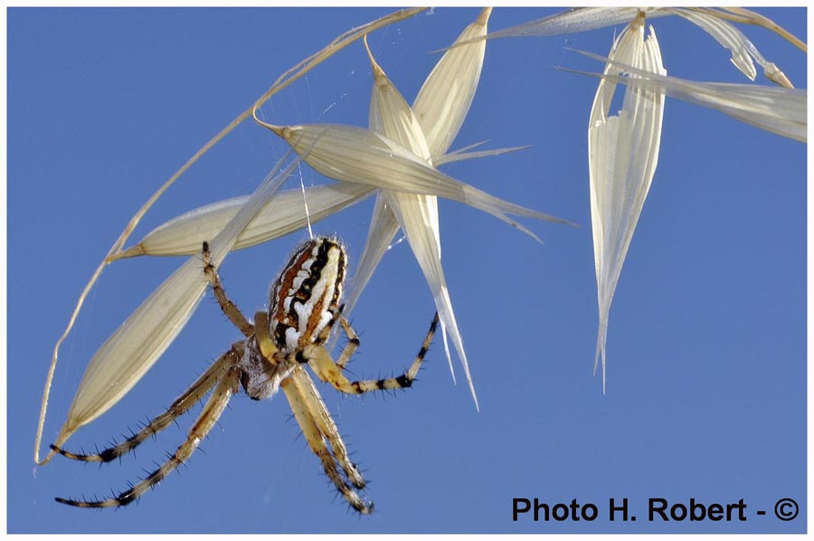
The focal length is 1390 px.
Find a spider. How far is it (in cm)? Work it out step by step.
Location: (273, 370)
Endpoints: (75, 506), (436, 313)
Size in the image = √((436 - 75)² + (506 - 313)²) = 409 px
Real size ≈ 3.1 cm
Distance from the camera = focal length · real size / size in the image = 1390 · 3.1 / 409 = 10.5 cm
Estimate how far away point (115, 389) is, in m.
0.089
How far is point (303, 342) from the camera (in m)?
0.097
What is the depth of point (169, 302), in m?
0.090
